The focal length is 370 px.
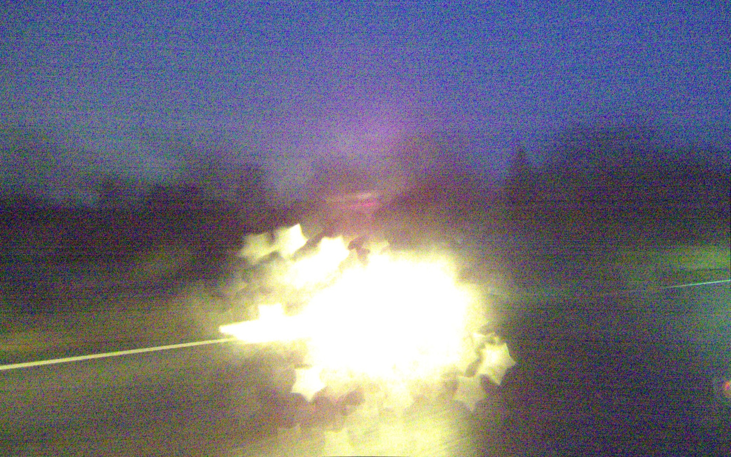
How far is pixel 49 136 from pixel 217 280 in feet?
19.9

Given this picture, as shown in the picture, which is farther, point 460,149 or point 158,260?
point 460,149

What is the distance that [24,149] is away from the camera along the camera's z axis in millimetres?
9773

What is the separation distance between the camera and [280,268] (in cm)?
982

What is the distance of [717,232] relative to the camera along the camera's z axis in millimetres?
25880

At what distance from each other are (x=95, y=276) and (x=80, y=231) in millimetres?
1549

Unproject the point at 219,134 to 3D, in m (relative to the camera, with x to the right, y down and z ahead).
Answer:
(-4.53, -2.84, 11.44)

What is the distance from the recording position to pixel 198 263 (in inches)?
365

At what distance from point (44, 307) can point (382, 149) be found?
1442 centimetres

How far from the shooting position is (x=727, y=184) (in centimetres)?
2700

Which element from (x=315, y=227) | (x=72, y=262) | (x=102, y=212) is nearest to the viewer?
(x=72, y=262)

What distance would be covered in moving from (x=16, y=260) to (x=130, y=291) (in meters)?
2.72

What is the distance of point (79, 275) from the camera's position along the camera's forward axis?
779 centimetres

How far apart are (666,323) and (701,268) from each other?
44.9ft

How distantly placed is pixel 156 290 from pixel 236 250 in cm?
294

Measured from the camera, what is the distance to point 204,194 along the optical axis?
10838 mm

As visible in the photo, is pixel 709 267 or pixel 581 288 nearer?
pixel 581 288

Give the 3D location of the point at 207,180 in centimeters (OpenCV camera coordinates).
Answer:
(-444, -134, 1034)

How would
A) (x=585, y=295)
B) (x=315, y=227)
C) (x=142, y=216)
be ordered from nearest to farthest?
(x=585, y=295) → (x=142, y=216) → (x=315, y=227)

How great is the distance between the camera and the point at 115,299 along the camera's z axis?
24.2 feet

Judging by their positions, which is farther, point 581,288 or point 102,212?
point 102,212

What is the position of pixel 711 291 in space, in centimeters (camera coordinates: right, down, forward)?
(899, 153, 981)

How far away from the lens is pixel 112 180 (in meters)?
9.22
